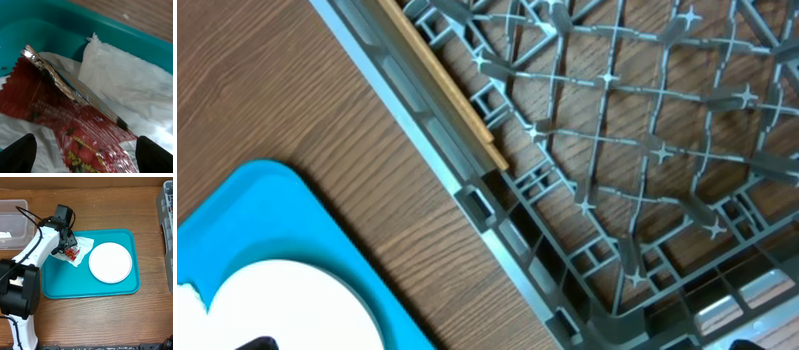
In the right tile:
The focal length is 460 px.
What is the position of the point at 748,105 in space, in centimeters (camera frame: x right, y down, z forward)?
(18.2, -4.8, 31.5)

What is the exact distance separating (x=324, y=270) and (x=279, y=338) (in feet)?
0.296

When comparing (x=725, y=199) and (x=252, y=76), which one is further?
(x=252, y=76)

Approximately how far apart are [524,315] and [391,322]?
0.124 meters

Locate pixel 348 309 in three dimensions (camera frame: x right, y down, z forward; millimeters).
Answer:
(-127, 123, 416)

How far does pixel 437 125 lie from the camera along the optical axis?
0.304 metres

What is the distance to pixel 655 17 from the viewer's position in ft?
1.071

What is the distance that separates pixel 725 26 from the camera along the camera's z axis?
31.6cm

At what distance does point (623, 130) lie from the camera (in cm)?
34.5

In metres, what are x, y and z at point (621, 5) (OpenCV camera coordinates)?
(0.095, -0.120, 0.326)

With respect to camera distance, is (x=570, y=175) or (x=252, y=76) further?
(x=252, y=76)

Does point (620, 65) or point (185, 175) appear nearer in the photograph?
point (620, 65)

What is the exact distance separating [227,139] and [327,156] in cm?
10.5

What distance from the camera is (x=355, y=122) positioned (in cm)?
39.9

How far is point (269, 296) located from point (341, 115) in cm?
19.0

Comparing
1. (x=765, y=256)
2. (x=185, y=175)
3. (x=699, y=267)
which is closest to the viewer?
(x=765, y=256)

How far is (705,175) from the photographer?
0.334 metres

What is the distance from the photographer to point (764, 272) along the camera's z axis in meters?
0.283

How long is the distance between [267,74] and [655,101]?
1.082ft

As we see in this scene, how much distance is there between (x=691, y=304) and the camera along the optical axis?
31.0cm

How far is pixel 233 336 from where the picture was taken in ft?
1.490

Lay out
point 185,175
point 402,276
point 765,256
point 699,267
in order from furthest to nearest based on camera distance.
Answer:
point 185,175 > point 402,276 > point 699,267 > point 765,256

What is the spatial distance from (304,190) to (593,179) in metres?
0.250
